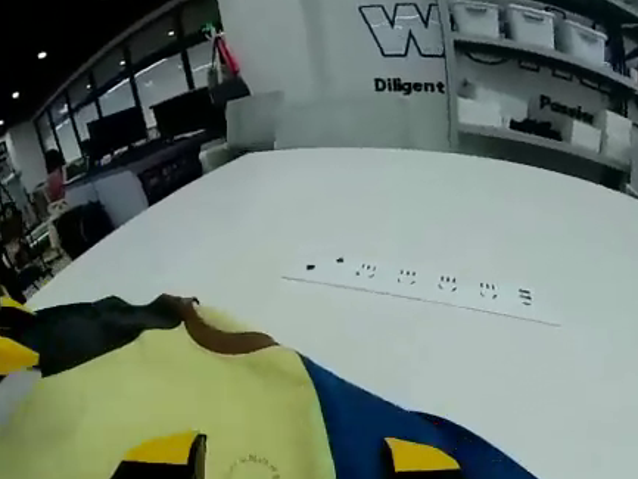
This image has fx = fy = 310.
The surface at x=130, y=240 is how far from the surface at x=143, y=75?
398.9 centimetres
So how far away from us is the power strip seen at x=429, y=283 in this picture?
29.2 centimetres
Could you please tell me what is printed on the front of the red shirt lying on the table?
The shirt's front is yellow, not red.
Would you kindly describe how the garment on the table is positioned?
It is spread out on the table, with its neckline facing away from the camera.
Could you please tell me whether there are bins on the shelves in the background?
Yes, there are.
